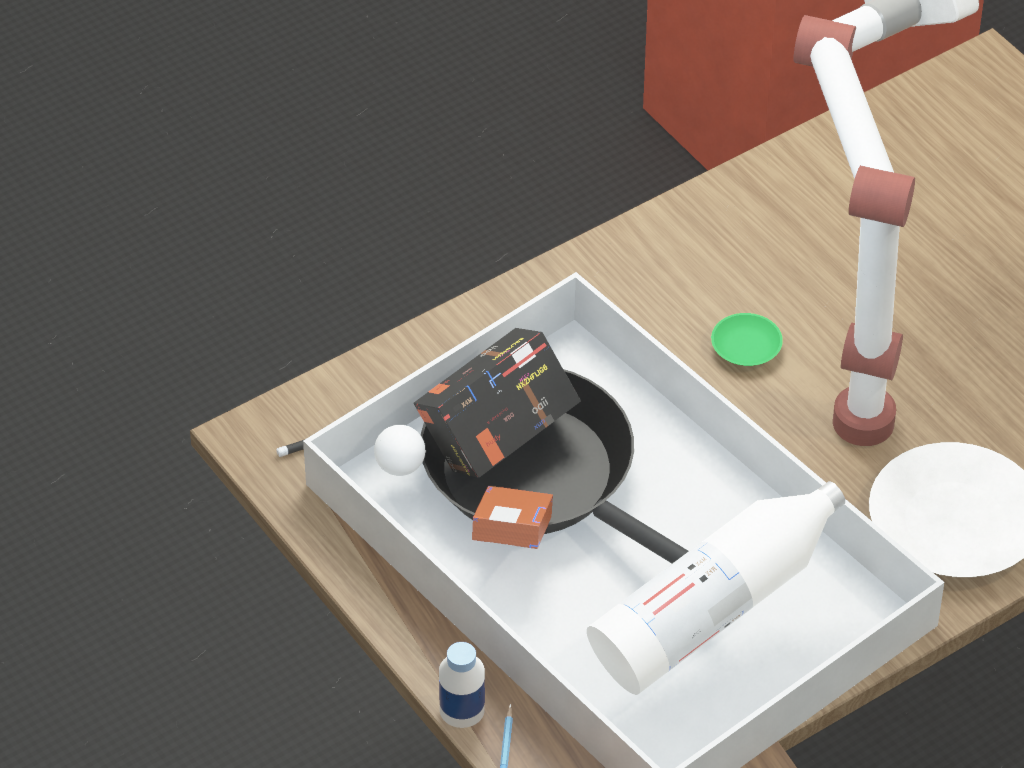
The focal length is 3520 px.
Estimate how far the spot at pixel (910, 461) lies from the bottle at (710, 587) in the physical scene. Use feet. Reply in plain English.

About 1.3 feet, straight-line.

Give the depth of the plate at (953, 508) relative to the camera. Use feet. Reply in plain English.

12.9 feet from the camera.

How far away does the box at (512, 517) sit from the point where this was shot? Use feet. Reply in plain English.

About 12.5 feet from the camera.

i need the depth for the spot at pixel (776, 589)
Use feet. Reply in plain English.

Its depth is about 12.2 feet.

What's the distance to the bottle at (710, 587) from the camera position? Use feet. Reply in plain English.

Close to 12.0 feet.

